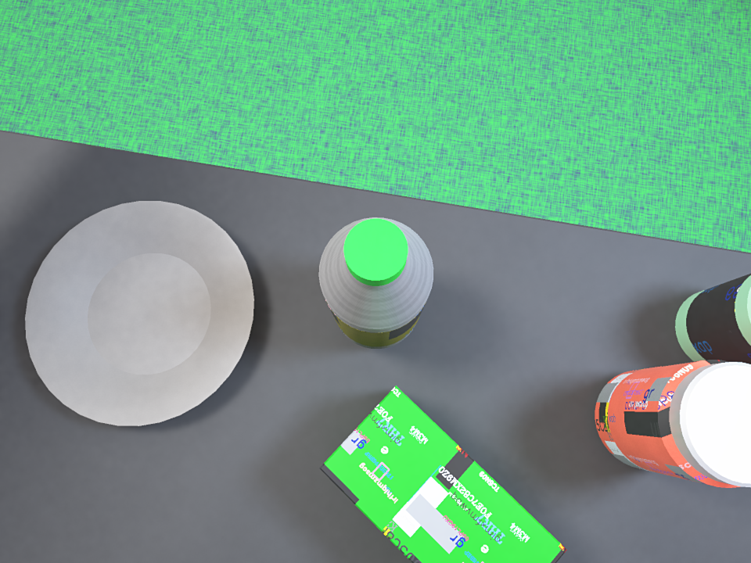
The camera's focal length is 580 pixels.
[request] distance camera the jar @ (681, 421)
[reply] 28.8 centimeters
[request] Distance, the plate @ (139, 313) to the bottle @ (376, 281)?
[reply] 22.6 centimeters
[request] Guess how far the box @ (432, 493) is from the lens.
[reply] 32.1 centimeters
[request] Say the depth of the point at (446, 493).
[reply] 32.1 centimeters
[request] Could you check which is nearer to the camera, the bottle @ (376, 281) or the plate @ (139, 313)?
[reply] The bottle
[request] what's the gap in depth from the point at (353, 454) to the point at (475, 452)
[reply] 7.1 centimeters
